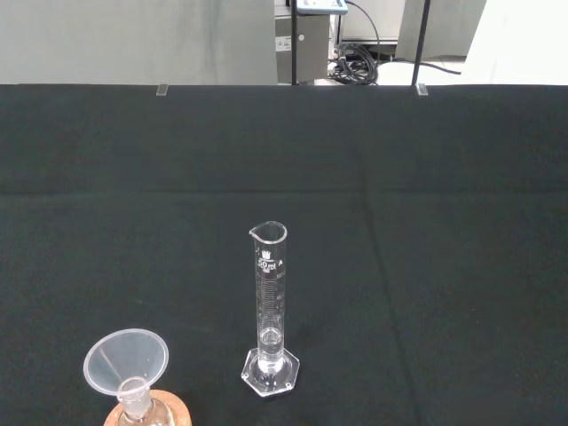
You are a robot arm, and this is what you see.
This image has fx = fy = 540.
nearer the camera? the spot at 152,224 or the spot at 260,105 The spot at 152,224
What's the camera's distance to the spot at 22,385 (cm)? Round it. 55 cm
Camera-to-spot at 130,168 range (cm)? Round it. 84 cm
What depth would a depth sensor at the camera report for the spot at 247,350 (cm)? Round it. 59 cm
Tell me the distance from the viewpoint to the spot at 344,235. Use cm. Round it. 73 cm
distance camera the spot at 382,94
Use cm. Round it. 104 cm
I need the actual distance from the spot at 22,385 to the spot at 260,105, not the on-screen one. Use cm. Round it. 62 cm
